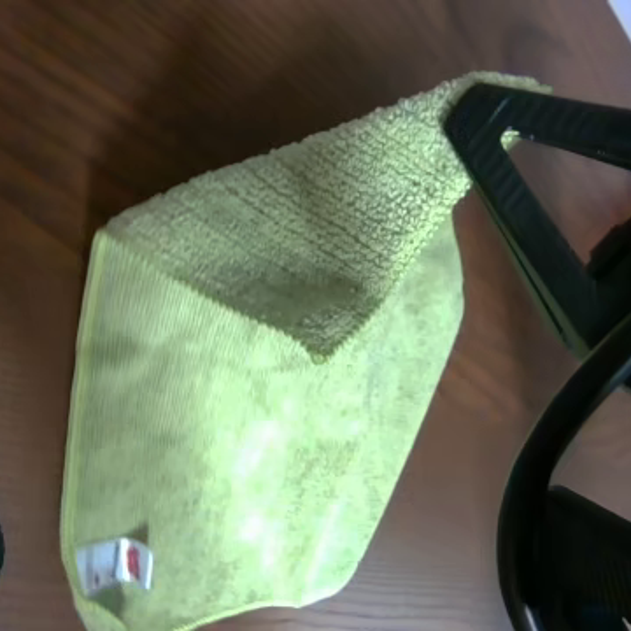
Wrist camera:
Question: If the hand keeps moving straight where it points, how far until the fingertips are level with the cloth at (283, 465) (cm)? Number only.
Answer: 16.5

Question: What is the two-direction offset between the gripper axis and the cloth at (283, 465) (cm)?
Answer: 1.8 to the right, 13.1 down

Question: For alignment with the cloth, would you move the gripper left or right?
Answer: right

